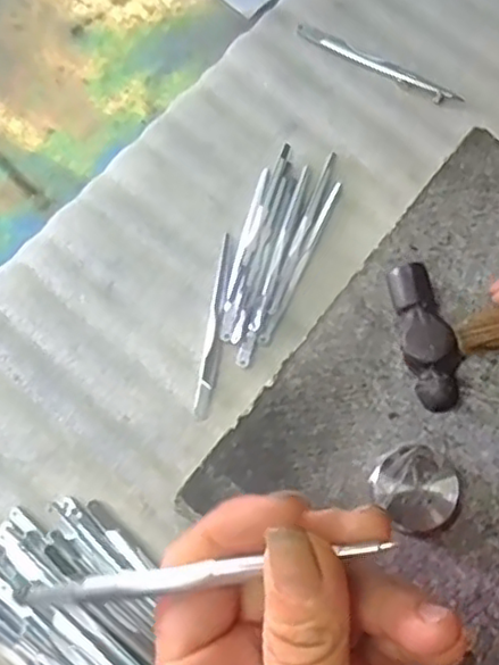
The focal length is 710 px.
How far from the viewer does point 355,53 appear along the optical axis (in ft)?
1.39

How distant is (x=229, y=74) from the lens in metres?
0.43

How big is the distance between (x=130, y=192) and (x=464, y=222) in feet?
0.61

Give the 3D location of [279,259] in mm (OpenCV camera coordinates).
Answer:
(16, -39, 381)

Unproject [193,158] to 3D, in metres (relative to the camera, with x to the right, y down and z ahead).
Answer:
(-0.031, -0.099, 0.409)

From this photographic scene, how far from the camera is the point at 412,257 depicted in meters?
0.33

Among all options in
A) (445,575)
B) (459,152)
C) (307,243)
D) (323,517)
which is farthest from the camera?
(307,243)

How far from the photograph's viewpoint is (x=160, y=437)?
1.197 feet

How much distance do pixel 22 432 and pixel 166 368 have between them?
7.9 centimetres

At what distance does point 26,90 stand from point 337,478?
0.980 ft

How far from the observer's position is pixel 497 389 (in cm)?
30.8

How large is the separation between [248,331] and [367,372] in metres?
0.08

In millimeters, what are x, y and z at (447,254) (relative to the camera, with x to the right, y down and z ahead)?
(93, -37, 327)

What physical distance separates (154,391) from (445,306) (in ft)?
0.51

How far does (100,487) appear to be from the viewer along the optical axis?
360 millimetres

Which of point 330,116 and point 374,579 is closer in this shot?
point 374,579

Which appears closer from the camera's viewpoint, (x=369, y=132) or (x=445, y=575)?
(x=445, y=575)

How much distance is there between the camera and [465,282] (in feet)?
1.06

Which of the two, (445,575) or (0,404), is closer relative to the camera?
(445,575)

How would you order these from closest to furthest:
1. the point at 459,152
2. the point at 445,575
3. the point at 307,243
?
the point at 445,575, the point at 459,152, the point at 307,243

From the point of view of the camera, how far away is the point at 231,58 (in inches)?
16.91

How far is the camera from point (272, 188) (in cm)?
39.7

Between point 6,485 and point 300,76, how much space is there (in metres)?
0.28
